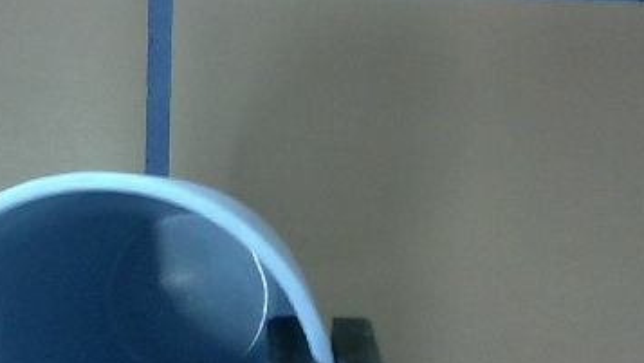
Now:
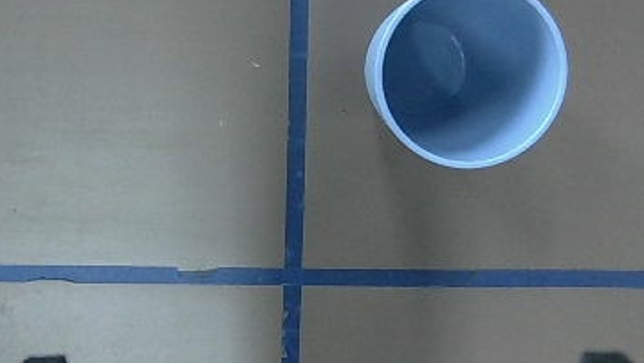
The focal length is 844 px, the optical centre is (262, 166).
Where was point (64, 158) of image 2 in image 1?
out of view
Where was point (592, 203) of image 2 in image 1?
out of view
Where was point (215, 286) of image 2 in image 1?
out of view
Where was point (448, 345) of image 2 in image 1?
out of view
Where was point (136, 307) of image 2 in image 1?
out of view
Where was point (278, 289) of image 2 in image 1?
out of view
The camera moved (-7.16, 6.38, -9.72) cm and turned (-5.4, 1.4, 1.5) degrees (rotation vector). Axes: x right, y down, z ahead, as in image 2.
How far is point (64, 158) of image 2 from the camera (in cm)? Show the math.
Same point in image 1: out of view, so can't triangulate
Estimated depth: about 45.2 cm
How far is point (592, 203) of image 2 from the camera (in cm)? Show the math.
Same point in image 1: out of view, so can't triangulate
Estimated depth: about 46.0 cm
